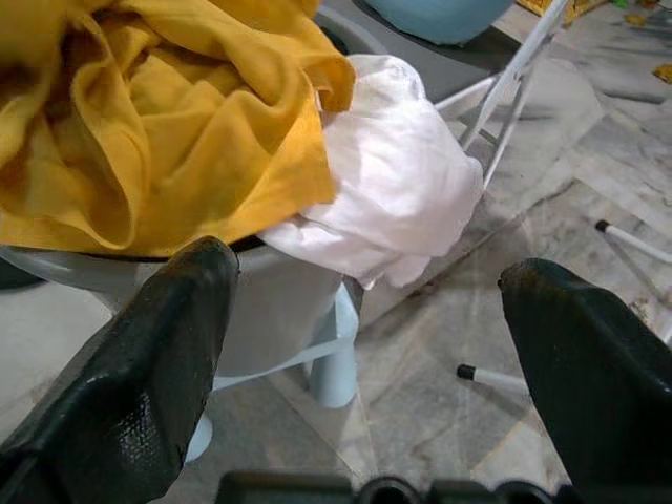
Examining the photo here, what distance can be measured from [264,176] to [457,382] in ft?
2.364

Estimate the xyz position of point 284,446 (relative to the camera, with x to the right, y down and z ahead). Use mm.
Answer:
(-89, 339, 735)

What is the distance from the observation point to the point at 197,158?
0.735 ft

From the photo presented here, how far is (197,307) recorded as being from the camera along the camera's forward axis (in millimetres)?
76

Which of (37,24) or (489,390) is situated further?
(489,390)

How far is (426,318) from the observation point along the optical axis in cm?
88.9

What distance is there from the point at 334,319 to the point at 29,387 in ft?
1.939

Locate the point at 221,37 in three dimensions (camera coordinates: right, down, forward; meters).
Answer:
(-0.061, -0.113, 0.225)

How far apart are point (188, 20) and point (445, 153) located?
171 millimetres

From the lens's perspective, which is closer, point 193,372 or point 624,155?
point 193,372

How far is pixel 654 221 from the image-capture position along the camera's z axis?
1073 millimetres

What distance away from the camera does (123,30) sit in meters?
0.213

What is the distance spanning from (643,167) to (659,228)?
8.49 inches

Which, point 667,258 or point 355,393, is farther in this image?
point 667,258

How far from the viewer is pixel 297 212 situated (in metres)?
0.234

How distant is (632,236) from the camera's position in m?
0.989

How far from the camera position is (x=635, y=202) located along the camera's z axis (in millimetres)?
1103
